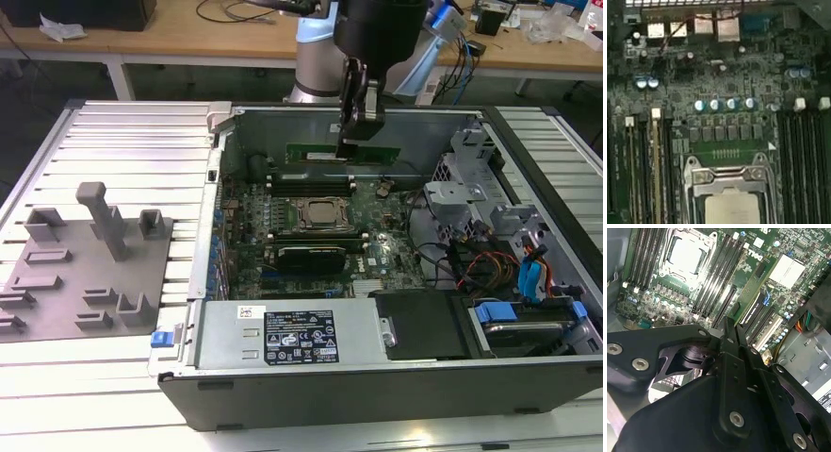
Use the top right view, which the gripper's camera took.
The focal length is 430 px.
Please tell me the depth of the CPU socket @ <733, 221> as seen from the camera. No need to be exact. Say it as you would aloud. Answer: Thirty-five centimetres
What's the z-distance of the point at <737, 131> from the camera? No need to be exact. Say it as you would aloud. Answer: Thirty-six centimetres
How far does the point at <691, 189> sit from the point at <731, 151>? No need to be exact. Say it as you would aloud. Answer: Five centimetres
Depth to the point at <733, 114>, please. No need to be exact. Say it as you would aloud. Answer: Thirty-seven centimetres
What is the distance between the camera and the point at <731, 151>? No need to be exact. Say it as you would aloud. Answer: Thirty-six centimetres
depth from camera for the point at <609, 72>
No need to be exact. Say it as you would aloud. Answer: Thirty-five centimetres
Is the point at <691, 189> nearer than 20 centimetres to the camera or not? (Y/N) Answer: N
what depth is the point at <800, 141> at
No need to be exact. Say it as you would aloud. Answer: Thirty-seven centimetres
